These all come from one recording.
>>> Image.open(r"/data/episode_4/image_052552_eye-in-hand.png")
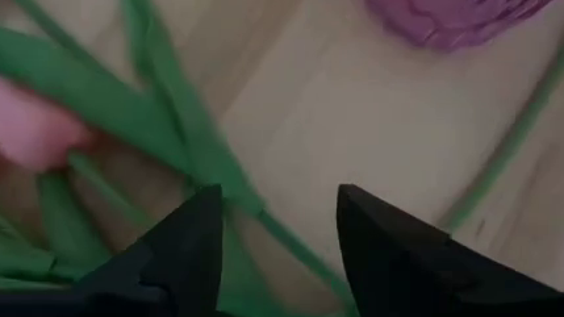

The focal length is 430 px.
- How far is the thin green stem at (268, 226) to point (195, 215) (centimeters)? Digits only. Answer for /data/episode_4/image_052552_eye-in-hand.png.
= 6.7
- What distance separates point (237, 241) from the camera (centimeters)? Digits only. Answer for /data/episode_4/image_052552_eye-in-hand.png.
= 14.4
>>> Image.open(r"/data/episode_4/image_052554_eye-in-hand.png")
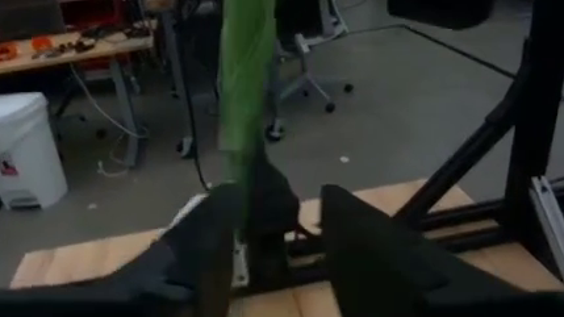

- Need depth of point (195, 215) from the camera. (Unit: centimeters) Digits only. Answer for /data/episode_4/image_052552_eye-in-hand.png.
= 8.5
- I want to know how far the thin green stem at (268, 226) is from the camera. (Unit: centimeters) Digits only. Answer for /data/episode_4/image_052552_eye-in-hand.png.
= 15.0
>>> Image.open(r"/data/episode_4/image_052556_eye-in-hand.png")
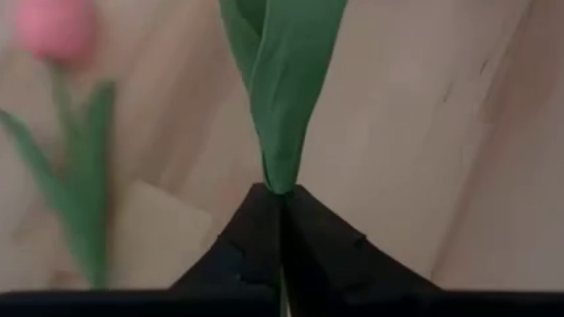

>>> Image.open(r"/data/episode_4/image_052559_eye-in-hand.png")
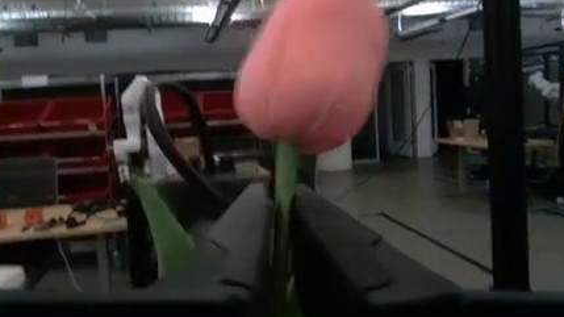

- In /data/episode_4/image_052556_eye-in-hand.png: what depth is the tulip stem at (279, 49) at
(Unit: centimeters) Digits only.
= 9.9
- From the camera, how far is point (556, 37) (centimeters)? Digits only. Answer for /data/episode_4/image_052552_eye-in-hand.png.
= 18.1
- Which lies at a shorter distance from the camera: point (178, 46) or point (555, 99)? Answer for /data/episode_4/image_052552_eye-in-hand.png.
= point (178, 46)
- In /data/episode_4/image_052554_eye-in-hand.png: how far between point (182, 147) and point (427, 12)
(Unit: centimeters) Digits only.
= 270.2
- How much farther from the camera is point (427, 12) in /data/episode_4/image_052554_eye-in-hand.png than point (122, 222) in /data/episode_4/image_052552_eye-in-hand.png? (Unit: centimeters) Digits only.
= 4.6
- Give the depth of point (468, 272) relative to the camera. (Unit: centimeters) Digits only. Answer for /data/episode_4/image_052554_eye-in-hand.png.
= 6.8
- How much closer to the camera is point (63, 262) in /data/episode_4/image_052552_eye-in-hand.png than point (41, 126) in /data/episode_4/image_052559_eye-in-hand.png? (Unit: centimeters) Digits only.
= 341.1
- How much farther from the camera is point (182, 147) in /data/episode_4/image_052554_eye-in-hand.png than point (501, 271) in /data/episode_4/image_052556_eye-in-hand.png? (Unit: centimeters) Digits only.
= 259.7
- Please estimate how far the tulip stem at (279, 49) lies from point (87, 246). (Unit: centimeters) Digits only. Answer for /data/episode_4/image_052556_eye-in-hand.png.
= 14.3
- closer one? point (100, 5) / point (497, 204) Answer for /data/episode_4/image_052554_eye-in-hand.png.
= point (497, 204)
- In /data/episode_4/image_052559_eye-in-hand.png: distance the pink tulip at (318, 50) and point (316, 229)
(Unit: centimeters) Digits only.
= 3.7
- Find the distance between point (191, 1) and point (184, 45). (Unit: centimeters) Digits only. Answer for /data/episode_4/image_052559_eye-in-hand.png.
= 56.4
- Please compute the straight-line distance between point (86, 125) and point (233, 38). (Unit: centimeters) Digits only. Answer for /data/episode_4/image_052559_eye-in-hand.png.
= 221.7
